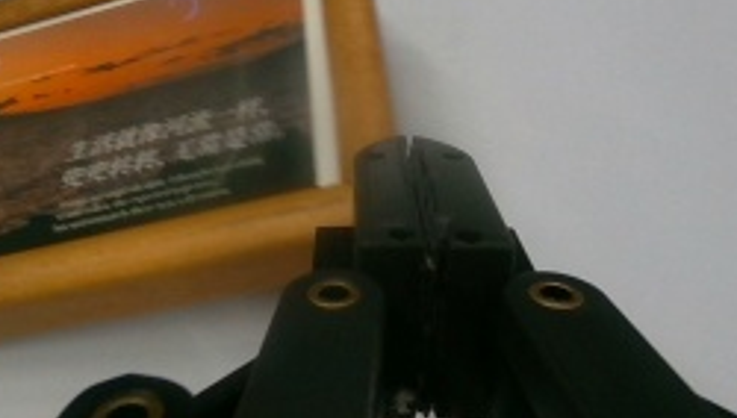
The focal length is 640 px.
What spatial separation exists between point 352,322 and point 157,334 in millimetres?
127

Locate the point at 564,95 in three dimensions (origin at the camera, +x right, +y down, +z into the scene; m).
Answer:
(0.072, -0.042, 0.236)

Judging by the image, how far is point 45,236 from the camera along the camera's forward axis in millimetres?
156

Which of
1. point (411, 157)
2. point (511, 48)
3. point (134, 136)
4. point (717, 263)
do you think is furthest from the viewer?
point (511, 48)

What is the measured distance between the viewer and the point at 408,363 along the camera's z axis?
82 millimetres

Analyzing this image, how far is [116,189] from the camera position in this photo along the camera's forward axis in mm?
160

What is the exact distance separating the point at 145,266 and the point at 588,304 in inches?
4.09

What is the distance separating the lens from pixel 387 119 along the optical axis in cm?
15.5

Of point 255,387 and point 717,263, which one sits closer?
point 255,387

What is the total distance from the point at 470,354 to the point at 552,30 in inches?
8.08

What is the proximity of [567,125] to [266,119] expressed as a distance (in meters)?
0.12

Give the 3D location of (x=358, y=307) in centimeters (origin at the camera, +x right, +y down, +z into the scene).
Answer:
(-0.1, 1.1, 7.1)

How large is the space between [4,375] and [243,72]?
10.4cm

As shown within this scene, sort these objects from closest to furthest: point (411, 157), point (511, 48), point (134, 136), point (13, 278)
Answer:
1. point (411, 157)
2. point (13, 278)
3. point (134, 136)
4. point (511, 48)

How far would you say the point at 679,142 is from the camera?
0.741 feet

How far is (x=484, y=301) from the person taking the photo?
0.08 m

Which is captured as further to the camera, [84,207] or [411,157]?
[84,207]

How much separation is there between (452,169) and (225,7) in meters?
0.12

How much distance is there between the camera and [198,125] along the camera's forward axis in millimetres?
167

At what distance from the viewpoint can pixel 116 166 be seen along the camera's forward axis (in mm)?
166

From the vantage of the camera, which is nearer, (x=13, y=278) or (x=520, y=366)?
(x=520, y=366)

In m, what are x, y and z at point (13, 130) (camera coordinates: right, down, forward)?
(-0.103, -0.022, 0.179)

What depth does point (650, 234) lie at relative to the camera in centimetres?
20.5
